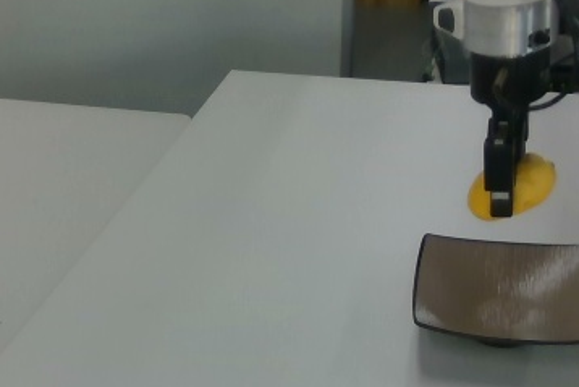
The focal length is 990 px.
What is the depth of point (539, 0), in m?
0.908
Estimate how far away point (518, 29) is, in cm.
91.8
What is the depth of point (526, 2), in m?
0.904
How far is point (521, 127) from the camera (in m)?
0.995
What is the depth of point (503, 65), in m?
0.975
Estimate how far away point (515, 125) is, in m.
0.983
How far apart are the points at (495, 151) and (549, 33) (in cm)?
11.7
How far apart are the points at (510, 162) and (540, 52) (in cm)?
10.8
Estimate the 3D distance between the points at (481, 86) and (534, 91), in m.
0.050
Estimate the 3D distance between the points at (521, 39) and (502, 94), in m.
0.059
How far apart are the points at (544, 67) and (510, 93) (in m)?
0.039
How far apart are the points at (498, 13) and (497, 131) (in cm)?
11.8
